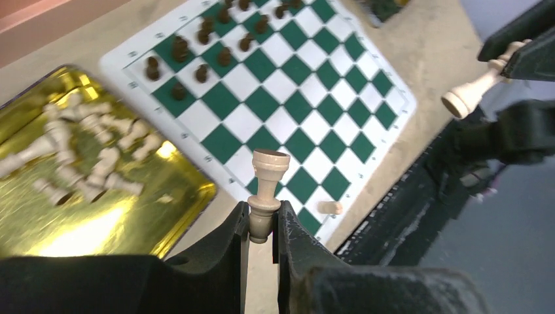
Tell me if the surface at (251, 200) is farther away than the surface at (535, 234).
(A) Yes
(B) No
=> (B)
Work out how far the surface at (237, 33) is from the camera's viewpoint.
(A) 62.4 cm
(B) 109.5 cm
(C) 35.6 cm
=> (C)
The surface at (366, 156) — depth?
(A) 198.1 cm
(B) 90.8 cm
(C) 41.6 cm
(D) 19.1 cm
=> (C)
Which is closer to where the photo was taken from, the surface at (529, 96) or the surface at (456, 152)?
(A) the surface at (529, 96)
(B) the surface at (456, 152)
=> (B)
